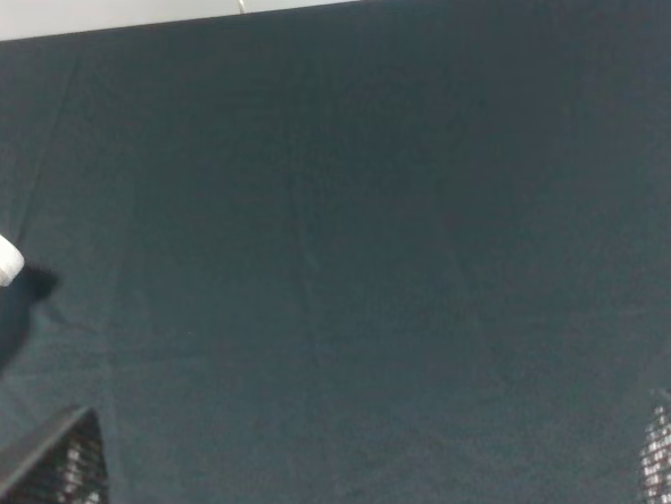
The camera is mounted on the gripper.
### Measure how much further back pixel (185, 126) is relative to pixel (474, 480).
8.2 inches.

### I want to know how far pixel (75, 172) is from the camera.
21.1 inches.

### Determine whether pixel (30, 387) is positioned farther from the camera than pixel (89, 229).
Nope.

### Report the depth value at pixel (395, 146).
20.5 inches.

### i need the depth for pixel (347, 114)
21.7 inches.

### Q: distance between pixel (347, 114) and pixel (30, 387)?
12.0 inches.

